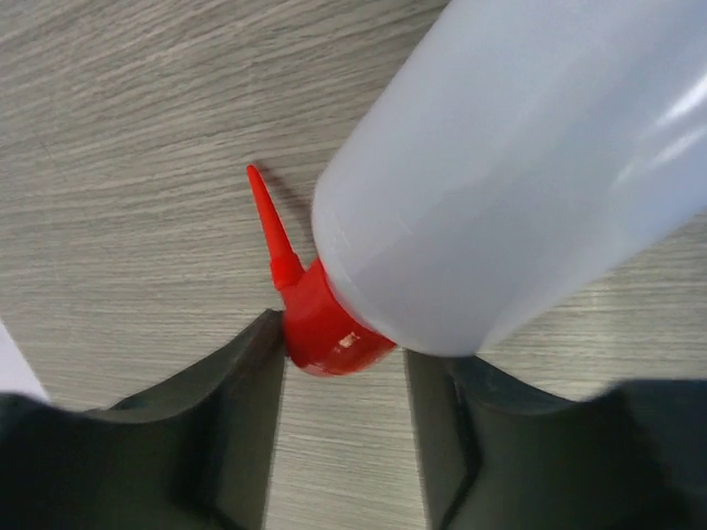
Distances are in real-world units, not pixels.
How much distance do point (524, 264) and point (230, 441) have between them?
59mm

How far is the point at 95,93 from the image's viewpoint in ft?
0.53

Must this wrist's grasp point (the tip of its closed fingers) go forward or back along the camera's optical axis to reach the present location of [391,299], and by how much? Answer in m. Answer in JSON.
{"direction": "back", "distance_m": 0.056}

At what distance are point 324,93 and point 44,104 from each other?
0.406ft

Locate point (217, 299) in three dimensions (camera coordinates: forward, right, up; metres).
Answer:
(0.186, -0.059, -0.014)

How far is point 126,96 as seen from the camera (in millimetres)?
157

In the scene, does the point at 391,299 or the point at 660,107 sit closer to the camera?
the point at 660,107

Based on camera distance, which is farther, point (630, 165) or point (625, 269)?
point (625, 269)

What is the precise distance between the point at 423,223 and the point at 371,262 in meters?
0.01

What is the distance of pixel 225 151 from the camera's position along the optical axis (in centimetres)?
15.1

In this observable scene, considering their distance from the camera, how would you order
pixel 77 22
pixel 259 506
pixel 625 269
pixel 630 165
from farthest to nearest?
pixel 77 22
pixel 625 269
pixel 259 506
pixel 630 165

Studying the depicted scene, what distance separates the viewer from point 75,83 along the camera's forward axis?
0.16 metres

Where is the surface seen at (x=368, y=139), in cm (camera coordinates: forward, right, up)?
(8.8, 0.3, 2.6)

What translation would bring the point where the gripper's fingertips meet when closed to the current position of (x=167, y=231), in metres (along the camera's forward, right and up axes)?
(0.029, -0.074, 0.033)

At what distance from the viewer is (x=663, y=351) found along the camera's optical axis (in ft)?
0.42

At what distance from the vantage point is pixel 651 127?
2.48 inches

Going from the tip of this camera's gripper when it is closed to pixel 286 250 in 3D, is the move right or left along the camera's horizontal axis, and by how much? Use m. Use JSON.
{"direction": "left", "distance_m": 0.018}

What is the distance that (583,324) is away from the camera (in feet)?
0.43

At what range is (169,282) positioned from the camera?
192 mm

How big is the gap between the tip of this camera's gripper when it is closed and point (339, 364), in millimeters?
29

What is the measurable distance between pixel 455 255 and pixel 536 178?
2.0 centimetres

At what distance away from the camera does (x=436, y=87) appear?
76 mm

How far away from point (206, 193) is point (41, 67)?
8.1cm

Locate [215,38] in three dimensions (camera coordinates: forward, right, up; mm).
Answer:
(135, -43, 72)

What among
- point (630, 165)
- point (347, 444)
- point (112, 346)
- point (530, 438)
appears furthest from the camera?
point (112, 346)

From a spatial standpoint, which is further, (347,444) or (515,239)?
(347,444)

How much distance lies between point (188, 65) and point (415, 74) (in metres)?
0.10
